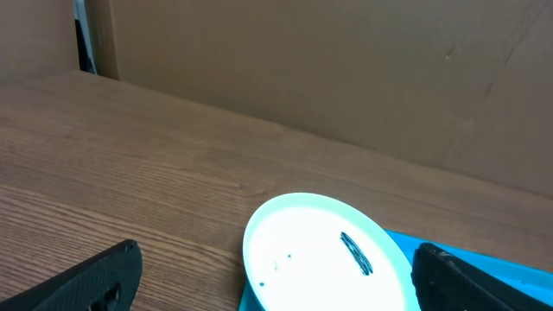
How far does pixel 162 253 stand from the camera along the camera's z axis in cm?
27.5

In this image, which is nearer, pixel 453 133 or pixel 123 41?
pixel 453 133

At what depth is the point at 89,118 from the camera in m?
0.457

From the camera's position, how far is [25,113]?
0.431 meters

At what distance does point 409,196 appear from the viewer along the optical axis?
47.1 cm

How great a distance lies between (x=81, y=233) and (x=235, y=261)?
0.152 metres

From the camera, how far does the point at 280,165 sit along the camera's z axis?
1.525 feet

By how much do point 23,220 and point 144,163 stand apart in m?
0.144

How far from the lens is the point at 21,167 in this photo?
33.1 cm

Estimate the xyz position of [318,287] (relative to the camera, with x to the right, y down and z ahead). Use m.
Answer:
(0.039, 0.126, 0.268)

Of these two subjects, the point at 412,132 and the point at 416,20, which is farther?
the point at 412,132

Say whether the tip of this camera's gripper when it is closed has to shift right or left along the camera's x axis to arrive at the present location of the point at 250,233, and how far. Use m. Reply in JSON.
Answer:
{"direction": "left", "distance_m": 0.026}

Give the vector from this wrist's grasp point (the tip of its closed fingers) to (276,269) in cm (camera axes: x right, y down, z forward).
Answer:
(-0.1, 7.4, 17.3)

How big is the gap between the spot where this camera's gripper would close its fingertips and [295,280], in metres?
0.192

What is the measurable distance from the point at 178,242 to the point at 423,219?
350mm

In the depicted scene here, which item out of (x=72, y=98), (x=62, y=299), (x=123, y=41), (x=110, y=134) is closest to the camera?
(x=62, y=299)

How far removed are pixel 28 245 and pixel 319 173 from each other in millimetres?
372

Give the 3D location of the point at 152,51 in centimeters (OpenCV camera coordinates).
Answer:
(-28.4, -23.7, 63.0)

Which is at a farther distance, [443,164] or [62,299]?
[443,164]

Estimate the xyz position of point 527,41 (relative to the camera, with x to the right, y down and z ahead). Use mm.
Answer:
(412, -189, 459)

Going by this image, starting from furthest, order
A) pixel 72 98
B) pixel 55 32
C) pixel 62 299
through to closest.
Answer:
1. pixel 55 32
2. pixel 72 98
3. pixel 62 299

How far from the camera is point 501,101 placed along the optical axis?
51.3 centimetres

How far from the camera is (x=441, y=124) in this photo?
21.91 inches

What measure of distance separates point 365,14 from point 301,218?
1.233 feet

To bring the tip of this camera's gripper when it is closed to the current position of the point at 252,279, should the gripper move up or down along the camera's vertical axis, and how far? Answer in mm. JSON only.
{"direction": "down", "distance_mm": 68}

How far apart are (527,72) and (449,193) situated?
0.246 m

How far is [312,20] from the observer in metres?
0.507
